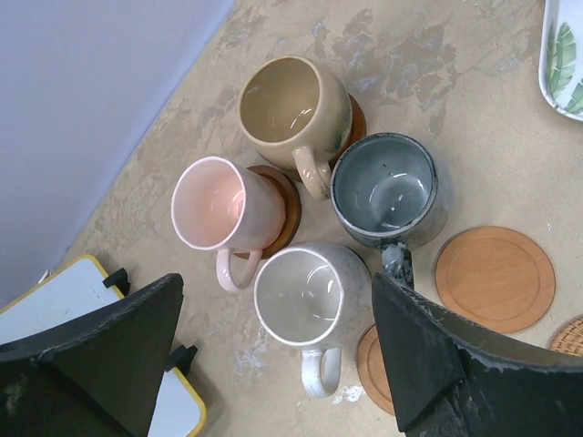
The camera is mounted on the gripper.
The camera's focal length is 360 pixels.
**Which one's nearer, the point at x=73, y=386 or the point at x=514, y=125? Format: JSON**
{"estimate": "point at x=73, y=386"}

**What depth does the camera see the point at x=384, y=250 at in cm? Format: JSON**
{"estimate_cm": 26.7}

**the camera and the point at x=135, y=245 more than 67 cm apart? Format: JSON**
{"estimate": false}

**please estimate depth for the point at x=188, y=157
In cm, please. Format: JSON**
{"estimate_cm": 47.8}

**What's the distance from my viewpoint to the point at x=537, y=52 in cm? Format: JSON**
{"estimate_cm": 31.1}

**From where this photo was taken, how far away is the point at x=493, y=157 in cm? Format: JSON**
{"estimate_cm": 31.5}

